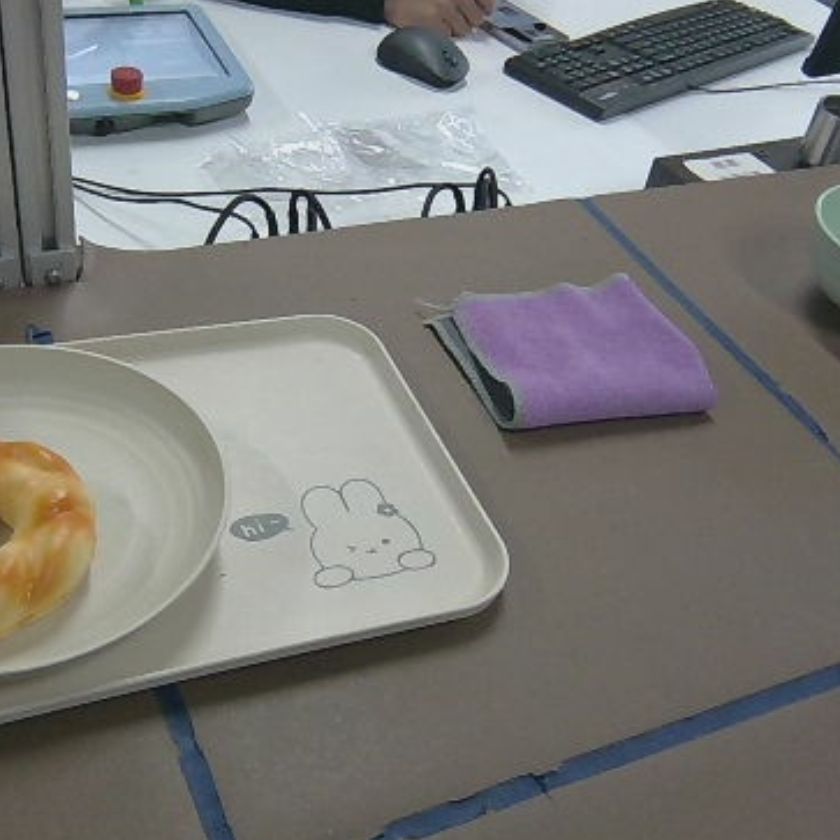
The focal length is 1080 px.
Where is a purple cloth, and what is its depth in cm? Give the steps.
Pixel: (561, 355)
Edge pixels: (458, 362), (688, 339)
Size in pixels = √((688 - 458)² + (362 - 339)²) = 231 px
True size ≈ 13.6 cm
Depth = focal length · true size / size in pixels = 1080 · 13.6 / 231 = 63.6 cm
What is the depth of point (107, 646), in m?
0.419
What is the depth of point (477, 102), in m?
1.127
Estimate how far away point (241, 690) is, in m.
0.440
